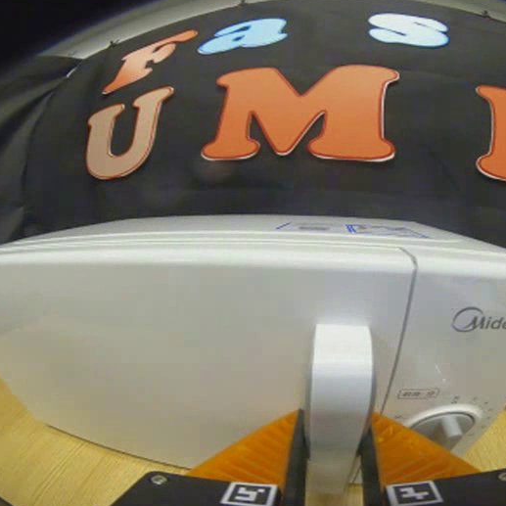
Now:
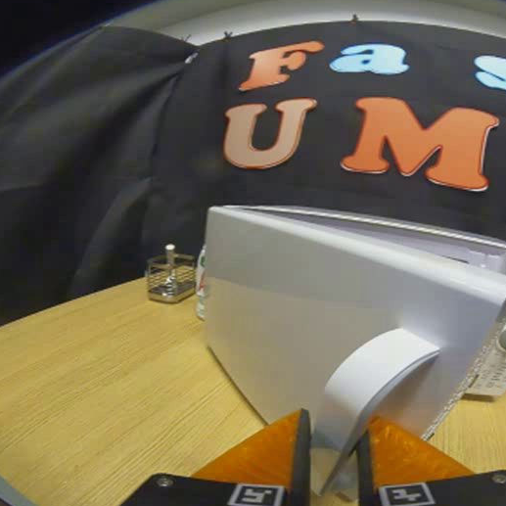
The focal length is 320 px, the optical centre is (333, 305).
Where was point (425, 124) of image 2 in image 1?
[302, 89]
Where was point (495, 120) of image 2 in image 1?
[394, 74]
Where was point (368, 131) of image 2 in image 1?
[231, 109]
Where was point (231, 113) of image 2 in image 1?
[93, 120]
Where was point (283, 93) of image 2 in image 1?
[143, 88]
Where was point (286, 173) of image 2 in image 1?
[150, 177]
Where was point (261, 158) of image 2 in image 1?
[120, 163]
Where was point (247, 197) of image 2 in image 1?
[112, 214]
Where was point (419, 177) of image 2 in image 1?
[301, 154]
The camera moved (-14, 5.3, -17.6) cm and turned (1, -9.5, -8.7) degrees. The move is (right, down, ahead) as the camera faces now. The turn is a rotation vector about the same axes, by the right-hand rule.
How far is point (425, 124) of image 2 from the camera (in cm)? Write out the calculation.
Match in image 1: (302, 89)
Lens distortion: too large to triangulate
Estimated depth: about 68.9 cm
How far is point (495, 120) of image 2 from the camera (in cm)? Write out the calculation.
Match in image 1: (394, 74)
Lens distortion: too large to triangulate
Estimated depth: about 62.8 cm
